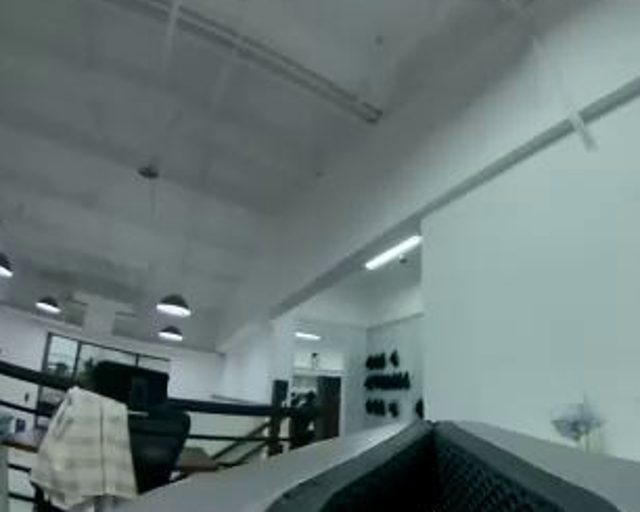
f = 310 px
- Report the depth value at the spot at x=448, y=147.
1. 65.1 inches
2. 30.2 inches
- 1. 65.1 inches
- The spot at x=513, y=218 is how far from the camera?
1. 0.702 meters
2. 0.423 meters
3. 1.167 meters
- 3. 1.167 meters
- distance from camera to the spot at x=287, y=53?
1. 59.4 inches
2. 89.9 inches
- 2. 89.9 inches
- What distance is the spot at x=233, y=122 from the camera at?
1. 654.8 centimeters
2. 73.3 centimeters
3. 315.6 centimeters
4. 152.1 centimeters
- 3. 315.6 centimeters
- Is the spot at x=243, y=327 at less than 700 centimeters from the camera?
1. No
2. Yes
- 2. Yes
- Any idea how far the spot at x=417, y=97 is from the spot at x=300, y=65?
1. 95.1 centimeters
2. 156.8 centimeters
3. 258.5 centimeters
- 1. 95.1 centimeters
